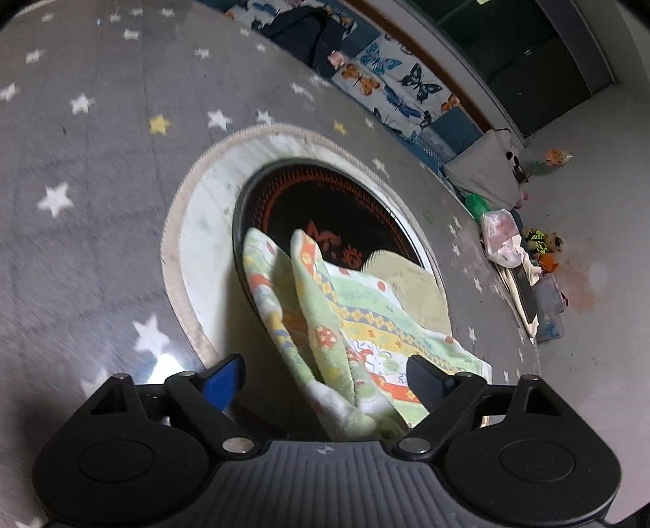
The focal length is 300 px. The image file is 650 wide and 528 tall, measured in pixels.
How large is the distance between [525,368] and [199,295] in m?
0.594

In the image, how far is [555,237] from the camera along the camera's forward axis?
1.634 metres

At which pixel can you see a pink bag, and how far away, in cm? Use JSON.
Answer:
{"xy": [502, 236], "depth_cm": 53.7}

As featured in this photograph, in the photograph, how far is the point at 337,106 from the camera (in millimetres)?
404

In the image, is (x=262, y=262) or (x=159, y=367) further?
(x=262, y=262)

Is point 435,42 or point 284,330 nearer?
point 284,330

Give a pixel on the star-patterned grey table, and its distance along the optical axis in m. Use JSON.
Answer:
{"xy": [94, 171], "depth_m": 0.145}

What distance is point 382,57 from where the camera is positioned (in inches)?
50.78

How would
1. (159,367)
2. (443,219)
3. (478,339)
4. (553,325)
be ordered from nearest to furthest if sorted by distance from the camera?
(159,367) → (478,339) → (443,219) → (553,325)

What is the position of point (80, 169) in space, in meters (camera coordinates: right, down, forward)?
(-0.162, -0.077, 0.138)

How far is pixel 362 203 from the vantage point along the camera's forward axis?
13.08 inches

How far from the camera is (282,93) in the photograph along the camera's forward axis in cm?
32.4

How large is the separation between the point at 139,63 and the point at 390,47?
5.272 ft

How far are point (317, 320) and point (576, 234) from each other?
2263 millimetres

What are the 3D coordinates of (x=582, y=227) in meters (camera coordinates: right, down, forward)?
(1.781, -0.407, 1.516)

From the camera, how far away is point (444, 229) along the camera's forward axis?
45.2cm

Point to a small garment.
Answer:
[349,321]

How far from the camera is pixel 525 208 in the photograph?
2011 mm

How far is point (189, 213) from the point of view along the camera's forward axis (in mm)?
188

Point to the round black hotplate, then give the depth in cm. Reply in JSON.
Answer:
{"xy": [309, 211], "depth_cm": 26.9}

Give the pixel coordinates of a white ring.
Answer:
[195, 228]

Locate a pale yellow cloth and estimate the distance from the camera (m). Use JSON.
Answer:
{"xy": [410, 293], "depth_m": 0.294}

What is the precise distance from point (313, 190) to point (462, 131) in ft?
6.030
